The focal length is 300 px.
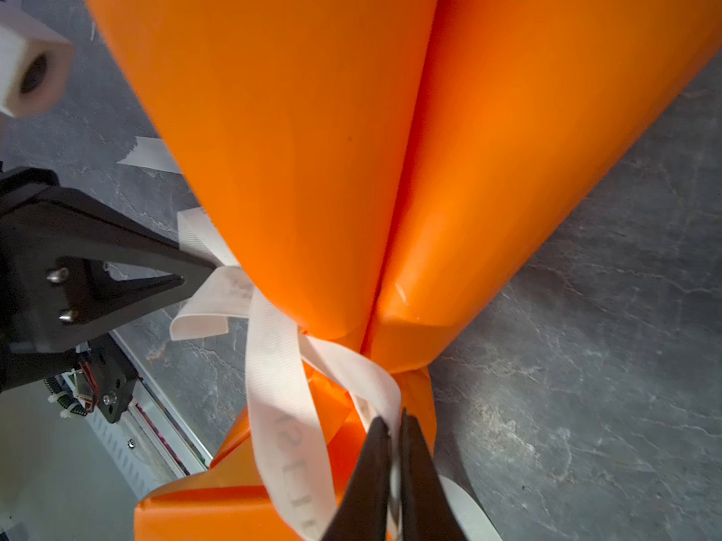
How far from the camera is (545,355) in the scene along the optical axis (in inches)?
5.75

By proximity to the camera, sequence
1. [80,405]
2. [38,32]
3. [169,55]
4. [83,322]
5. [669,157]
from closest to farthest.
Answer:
[169,55], [669,157], [38,32], [83,322], [80,405]

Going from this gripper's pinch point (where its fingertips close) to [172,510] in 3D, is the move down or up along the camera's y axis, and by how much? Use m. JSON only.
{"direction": "down", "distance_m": 0.048}

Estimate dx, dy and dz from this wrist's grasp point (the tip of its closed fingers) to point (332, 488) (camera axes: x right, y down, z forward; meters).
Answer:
(-0.019, 0.023, 0.014)

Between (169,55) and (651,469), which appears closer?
(169,55)

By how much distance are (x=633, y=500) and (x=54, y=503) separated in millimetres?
664

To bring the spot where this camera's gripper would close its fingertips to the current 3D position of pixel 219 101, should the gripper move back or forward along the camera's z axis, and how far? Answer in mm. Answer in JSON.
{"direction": "back", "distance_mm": 41}

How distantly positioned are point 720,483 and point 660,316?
7.1cm

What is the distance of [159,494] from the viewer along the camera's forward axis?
0.483 feet

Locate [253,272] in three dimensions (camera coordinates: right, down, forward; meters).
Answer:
(-0.028, 0.000, 0.086)

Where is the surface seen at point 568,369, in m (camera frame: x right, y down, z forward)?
(0.103, 0.046, 0.141)

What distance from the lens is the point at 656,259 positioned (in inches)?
4.71

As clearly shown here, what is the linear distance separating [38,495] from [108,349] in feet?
1.075

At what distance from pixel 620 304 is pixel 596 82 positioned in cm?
11.0

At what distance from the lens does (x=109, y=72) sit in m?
0.315

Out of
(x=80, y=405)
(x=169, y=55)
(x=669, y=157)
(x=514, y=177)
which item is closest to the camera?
(x=169, y=55)

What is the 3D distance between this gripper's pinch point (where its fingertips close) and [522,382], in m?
0.096

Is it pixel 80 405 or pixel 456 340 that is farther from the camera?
pixel 80 405

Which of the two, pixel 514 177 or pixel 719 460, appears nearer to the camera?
pixel 514 177

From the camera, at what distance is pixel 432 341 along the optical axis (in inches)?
4.34

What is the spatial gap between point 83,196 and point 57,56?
2.36 inches

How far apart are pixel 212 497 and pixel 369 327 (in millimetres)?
99

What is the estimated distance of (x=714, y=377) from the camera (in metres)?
0.114

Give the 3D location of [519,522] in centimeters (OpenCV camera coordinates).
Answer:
(8.7, 12.9, 16.1)

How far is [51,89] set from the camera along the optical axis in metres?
0.148

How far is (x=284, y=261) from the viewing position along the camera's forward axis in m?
0.081

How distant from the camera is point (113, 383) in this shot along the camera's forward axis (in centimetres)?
35.2
